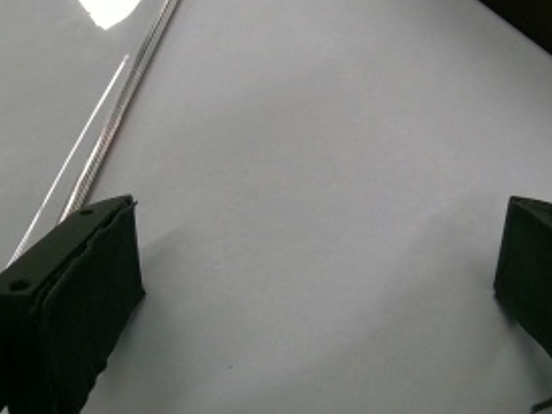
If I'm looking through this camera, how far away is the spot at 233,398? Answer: Roughly 93 mm.
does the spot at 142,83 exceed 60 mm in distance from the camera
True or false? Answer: True
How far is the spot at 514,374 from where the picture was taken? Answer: Roughly 91 mm from the viewpoint.
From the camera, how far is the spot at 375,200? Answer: Close to 113 mm.
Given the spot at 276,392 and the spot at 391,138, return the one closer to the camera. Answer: Closer: the spot at 276,392
